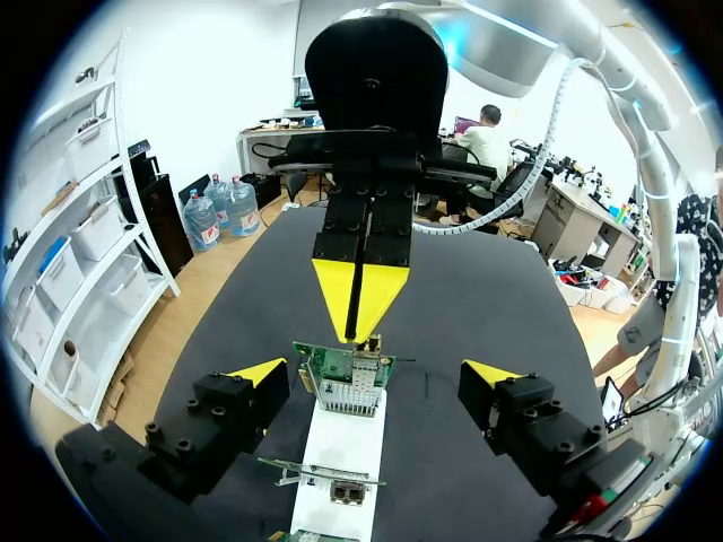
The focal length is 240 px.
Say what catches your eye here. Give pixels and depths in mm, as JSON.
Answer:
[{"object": "end card", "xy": [345, 368], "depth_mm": 156}, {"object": "holder", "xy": [338, 448], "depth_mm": 192}]

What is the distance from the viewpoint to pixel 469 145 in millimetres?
1578

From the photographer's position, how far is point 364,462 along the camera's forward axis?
0.185 meters

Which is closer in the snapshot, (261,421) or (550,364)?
(261,421)

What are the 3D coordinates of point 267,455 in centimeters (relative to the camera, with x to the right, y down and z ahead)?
(-11.5, 19.6, 18.5)

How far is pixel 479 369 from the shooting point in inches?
3.62

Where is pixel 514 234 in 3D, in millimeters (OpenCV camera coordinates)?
(1443, -427, 2093)

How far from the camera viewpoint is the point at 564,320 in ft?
1.178

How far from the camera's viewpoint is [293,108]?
2.469 metres

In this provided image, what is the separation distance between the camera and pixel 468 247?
1.658 ft

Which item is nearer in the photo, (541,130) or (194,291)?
(194,291)

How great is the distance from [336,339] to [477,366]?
0.795ft

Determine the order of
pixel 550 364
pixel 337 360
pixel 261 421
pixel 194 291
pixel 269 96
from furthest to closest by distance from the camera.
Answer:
pixel 269 96 → pixel 194 291 → pixel 550 364 → pixel 337 360 → pixel 261 421

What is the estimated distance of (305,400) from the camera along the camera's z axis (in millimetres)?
243

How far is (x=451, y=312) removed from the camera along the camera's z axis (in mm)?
364

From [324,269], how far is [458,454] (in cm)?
25.6

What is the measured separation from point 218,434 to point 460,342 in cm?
32.9

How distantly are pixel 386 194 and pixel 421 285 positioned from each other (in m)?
0.300
